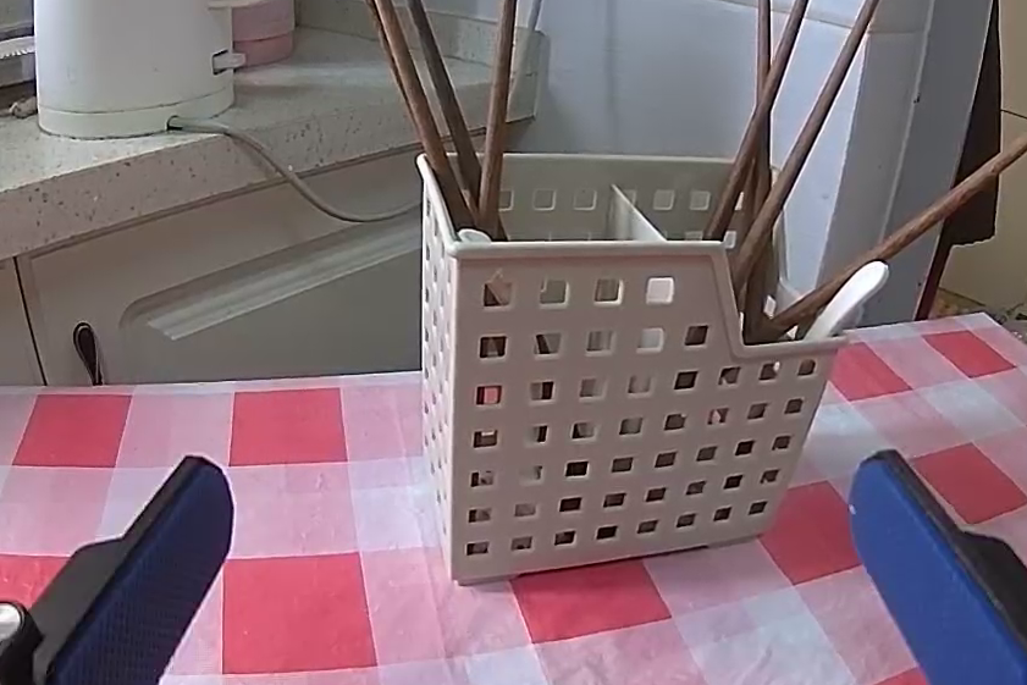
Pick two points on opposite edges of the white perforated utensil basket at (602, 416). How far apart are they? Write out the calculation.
True span ≈ 15.8 cm
Opposite edges: (631, 157), (633, 555)
Span in pixels = √((633 − 631)² + (555 − 157)²) = 398 px
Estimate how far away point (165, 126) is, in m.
0.444
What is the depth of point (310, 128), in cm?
49.8
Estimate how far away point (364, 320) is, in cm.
63.8
